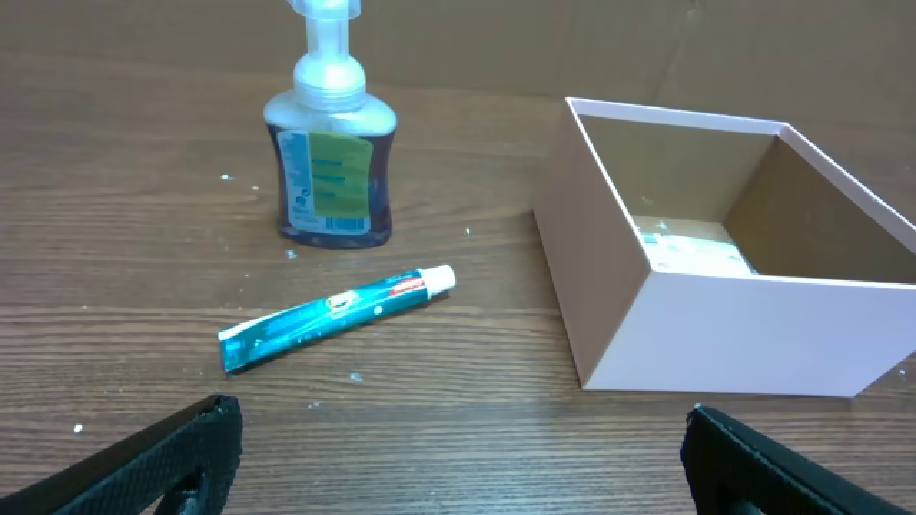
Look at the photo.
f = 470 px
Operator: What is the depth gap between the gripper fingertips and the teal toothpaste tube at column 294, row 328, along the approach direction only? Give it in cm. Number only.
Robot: 15.3
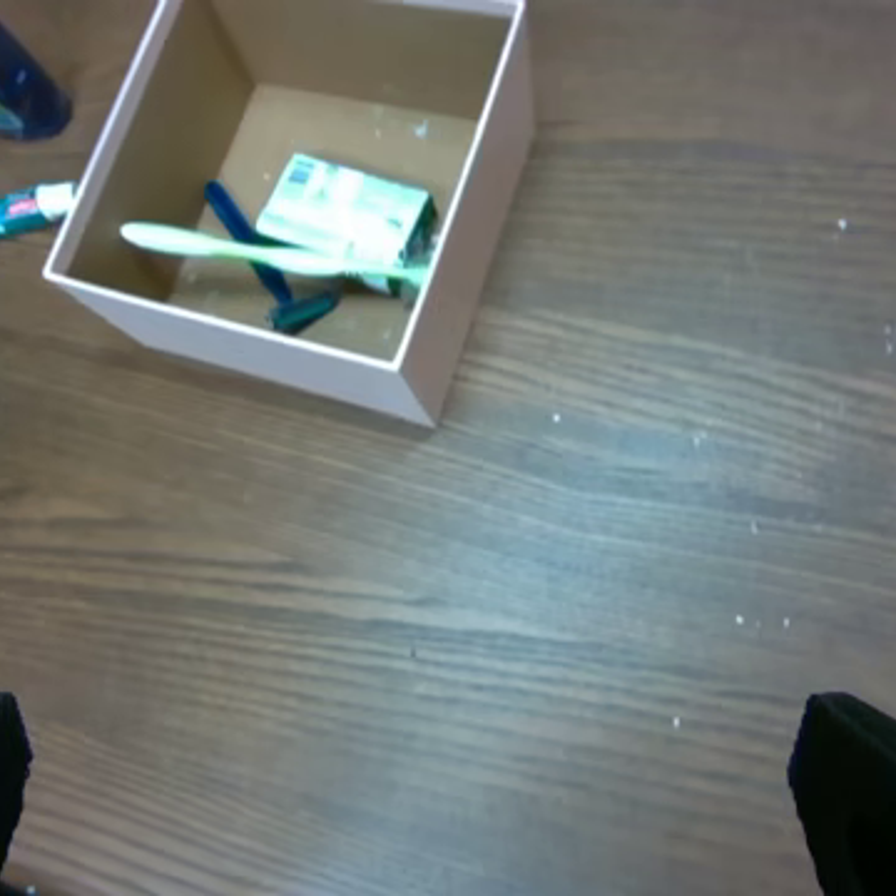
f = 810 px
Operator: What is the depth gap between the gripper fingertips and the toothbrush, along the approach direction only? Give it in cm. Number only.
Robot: 36.0
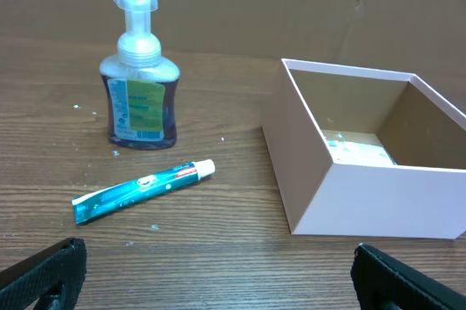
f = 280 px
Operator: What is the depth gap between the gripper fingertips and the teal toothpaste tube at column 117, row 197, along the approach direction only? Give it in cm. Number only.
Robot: 15.4
